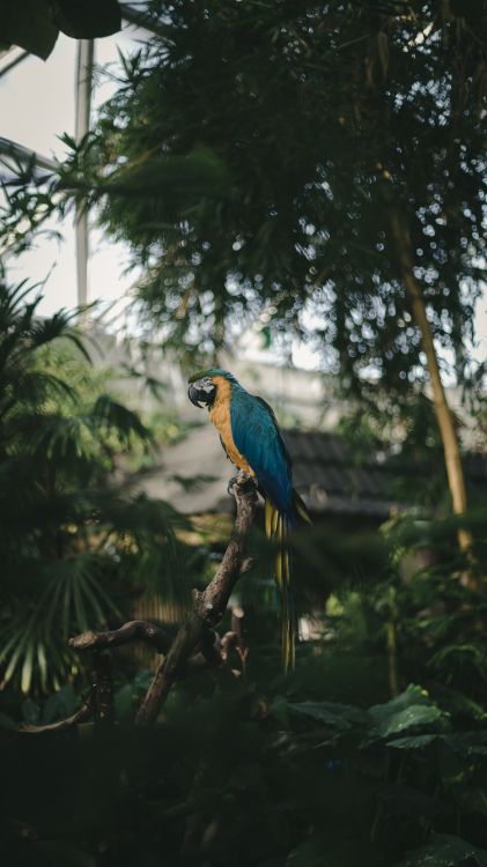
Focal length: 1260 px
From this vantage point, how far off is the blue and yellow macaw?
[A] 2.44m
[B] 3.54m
[B]
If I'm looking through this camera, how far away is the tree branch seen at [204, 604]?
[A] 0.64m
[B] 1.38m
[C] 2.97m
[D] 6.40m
[C]
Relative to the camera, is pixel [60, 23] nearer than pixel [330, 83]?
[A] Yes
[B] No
[A]
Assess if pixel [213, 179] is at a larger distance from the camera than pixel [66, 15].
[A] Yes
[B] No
[B]
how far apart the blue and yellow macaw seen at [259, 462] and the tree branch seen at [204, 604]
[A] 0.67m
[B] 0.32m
[A]
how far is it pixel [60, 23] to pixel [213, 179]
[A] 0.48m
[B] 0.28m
[A]
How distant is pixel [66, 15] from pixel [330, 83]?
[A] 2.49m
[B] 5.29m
[A]
